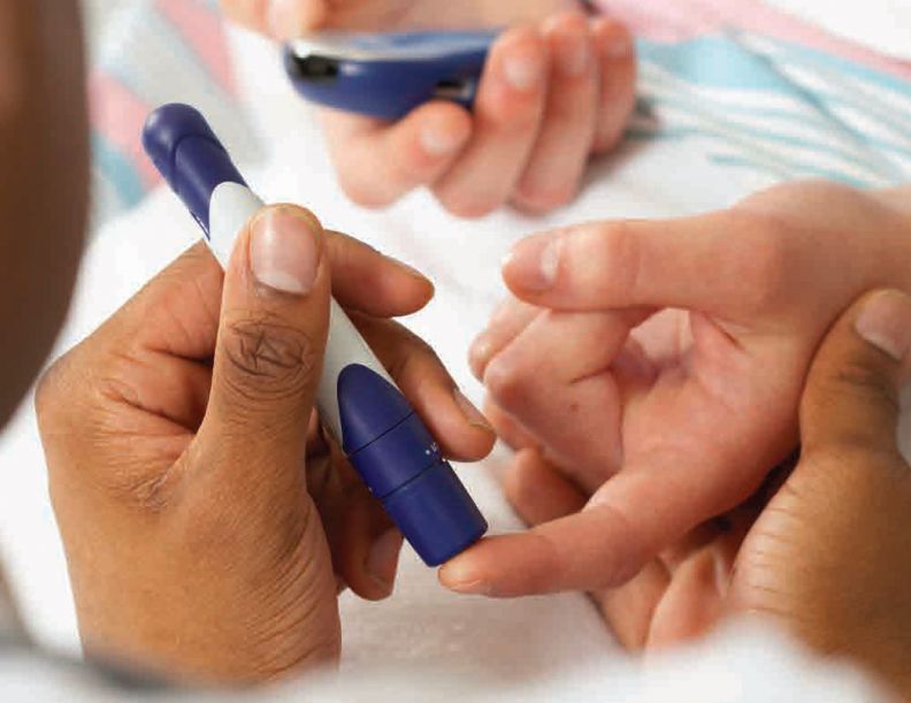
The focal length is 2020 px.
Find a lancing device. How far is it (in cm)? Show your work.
Location: (346, 356)
Edge pixels: (157, 111), (464, 549)
Apparent span = sqrt((464 - 157)^2 + (549 - 111)^2) = 535 px
Actual span: about 10.5 cm
Distance = focal length * actual span / apparent span = 2020 * 10.5 / 535 = 39.6 cm
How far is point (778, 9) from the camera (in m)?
0.570
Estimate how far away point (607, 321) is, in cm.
43.8
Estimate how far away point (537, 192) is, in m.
0.550
